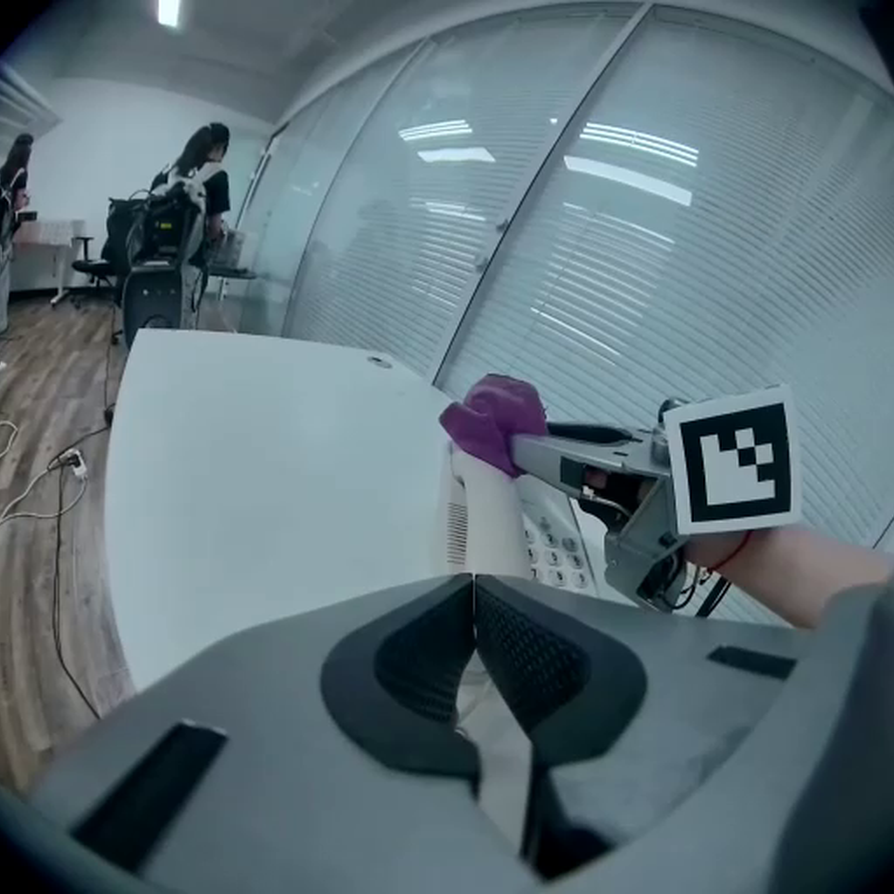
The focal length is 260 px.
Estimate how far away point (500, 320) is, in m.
0.598
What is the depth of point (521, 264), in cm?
54.7
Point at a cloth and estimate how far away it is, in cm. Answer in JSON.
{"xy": [491, 414], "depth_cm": 22.1}
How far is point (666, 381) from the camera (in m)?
0.441
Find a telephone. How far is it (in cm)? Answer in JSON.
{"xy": [536, 522], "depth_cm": 27.2}
